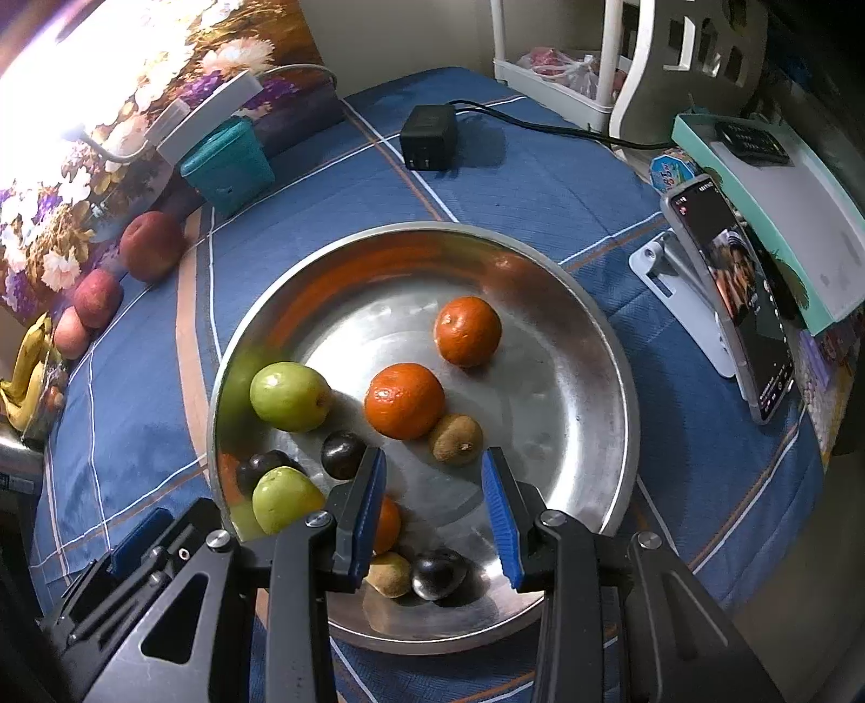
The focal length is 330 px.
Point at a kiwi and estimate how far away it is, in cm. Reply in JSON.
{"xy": [458, 435], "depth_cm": 15.3}
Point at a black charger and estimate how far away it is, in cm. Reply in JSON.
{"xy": [427, 135], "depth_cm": 21.2}
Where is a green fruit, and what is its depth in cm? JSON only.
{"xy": [292, 396], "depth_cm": 15.8}
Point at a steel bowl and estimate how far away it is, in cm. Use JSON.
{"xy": [358, 309], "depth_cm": 20.6}
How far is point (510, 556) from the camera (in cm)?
7.3
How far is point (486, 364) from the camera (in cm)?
18.7
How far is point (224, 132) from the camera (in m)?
0.202
